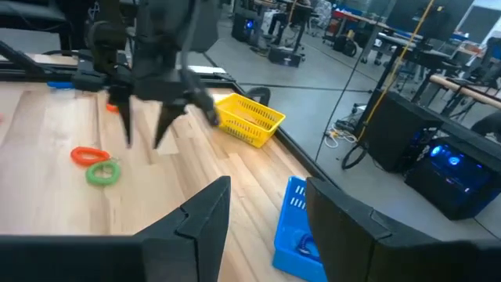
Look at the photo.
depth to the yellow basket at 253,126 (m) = 0.552
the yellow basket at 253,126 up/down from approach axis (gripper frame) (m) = down: 0.106
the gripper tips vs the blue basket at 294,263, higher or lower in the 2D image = higher
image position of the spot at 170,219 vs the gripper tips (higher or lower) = lower
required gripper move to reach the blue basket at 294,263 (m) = right: 0.048, down: 0.201 and forward: 0.151
